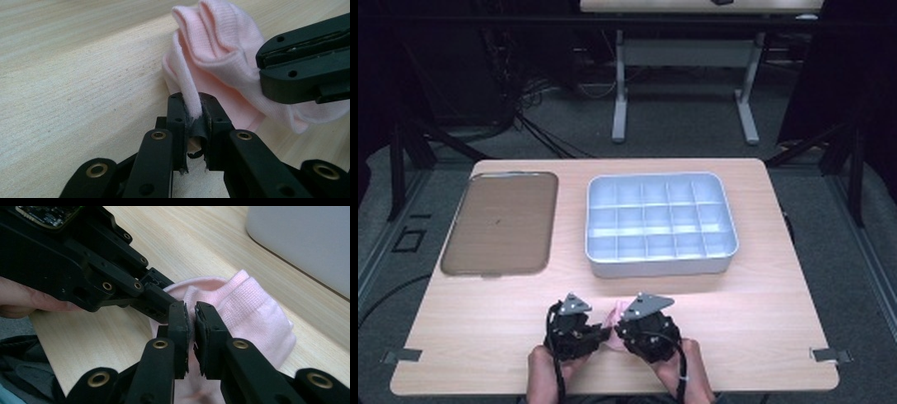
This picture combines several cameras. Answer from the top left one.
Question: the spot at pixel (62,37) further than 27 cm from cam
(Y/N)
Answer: N

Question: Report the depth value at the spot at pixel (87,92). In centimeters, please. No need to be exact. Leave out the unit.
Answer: 11

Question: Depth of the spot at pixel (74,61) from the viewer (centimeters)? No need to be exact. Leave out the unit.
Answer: 11

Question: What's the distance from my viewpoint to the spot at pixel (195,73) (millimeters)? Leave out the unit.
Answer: 98

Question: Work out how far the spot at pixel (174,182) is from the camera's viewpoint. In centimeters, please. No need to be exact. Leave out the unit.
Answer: 10

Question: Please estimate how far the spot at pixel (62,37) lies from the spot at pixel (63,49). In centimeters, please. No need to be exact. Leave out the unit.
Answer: 1

